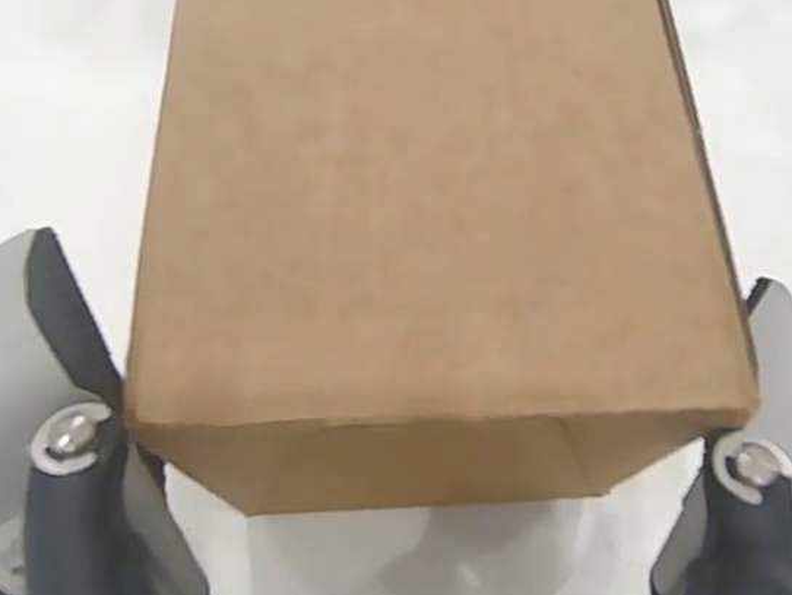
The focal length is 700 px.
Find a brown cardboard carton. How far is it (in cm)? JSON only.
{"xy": [437, 262], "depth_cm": 9.3}
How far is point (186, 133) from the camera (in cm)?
10.4
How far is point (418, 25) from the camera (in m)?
0.114
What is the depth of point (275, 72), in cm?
11.0
